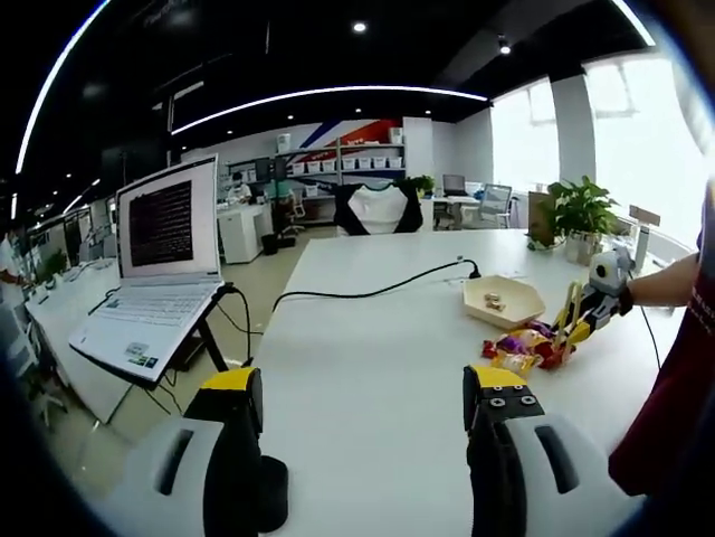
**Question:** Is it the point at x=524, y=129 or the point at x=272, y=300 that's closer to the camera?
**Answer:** The point at x=272, y=300

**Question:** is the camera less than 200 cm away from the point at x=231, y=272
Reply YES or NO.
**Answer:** NO

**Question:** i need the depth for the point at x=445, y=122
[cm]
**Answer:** Approx. 451 cm

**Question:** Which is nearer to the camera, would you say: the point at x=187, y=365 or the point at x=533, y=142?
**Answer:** The point at x=187, y=365

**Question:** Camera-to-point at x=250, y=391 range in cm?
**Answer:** Approx. 8 cm

